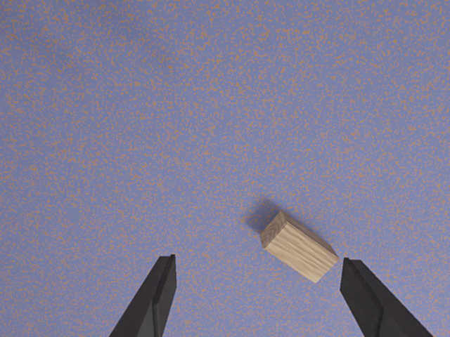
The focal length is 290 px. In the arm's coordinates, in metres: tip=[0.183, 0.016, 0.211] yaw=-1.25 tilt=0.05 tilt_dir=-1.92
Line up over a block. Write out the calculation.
Block: pixel (298, 247)
Going straight down, the gripper lands at: (238, 167)
Offset right in the picture ≈ 0.050 m
Offset up in the picture ≈ -0.062 m
Picture right, in the arm's axes = (cos(yaw), sin(yaw)) = (cos(-1.25), sin(-1.25)) = (0.315, -0.949)
Picture up, in the arm's axes = (-sin(yaw), cos(yaw)) = (0.949, 0.315)
Move = offset right × picture right + offset up × picture up = 0.050 × (0.315, -0.949) + (-0.062) × (0.949, 0.315) = (-0.043, -0.067) m
New position = tip + move = (0.183, 0.016) + (-0.043, -0.067) = (0.140, -0.051) m
Length of the move = √((-0.043)² + (-0.067)²) = 0.080 m
Lined up to begin with (within 0.02 m)? 0.080 ≥ 0.02, so no
